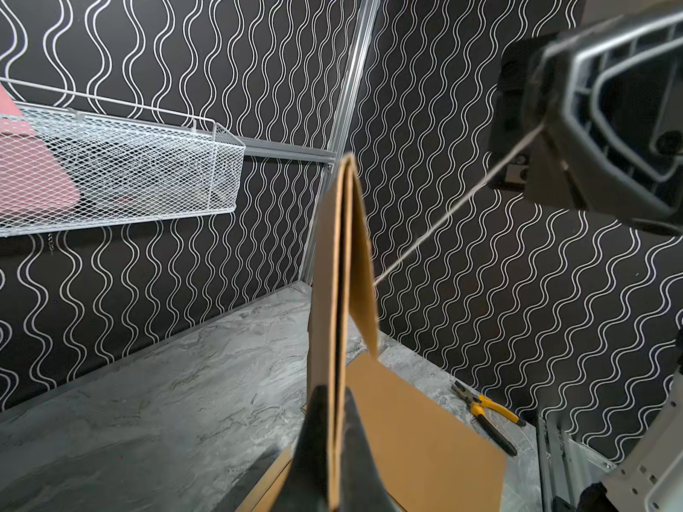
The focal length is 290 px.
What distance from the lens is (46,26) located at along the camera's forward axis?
1.037 ft

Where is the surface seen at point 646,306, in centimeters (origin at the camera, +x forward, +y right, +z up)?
(56.8, 58.7, -8.9)

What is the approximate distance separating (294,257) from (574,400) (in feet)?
2.613

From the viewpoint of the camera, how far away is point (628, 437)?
630mm

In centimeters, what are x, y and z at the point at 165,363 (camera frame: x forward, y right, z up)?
(54.8, -33.6, -19.1)

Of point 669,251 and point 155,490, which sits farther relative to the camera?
point 669,251

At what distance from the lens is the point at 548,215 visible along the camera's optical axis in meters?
0.623

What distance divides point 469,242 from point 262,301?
22.58 inches

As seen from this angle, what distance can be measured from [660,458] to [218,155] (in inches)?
27.14

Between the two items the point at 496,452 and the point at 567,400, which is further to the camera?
the point at 567,400

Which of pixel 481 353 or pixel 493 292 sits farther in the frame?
pixel 481 353

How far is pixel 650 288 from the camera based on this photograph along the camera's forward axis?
0.559 m

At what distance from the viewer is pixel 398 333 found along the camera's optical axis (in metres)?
0.894

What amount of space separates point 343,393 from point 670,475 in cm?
52.4

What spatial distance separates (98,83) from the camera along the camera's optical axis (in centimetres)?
37.7

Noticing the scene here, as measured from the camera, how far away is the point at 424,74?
2.338 feet

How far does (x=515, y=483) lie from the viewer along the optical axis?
0.547 meters

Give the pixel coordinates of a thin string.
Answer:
(466,198)
